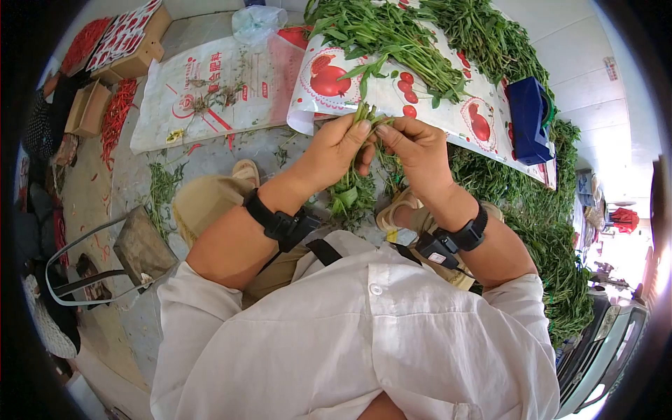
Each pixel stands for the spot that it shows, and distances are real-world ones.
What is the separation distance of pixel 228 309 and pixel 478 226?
12.40 inches

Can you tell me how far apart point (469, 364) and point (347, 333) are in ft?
0.375

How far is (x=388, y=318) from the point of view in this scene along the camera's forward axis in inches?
6.86

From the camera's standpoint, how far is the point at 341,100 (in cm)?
28.0

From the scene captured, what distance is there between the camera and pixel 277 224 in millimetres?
246

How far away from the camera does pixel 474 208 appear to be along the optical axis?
22.5 cm

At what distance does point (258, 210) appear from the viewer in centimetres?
23.5

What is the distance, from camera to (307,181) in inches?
9.24

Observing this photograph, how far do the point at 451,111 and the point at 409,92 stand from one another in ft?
0.292

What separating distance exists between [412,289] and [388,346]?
0.226 feet

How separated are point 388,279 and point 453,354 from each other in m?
0.109

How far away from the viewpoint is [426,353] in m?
0.143

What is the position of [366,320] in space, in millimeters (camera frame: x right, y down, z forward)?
(24, 104, 181)

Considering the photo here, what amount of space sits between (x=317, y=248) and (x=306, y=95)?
0.873 feet

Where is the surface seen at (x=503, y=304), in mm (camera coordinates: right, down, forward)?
(212, 123, 198)

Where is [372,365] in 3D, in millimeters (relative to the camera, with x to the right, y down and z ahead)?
(27, 130, 143)

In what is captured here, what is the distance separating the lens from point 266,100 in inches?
28.45

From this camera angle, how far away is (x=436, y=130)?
0.213m
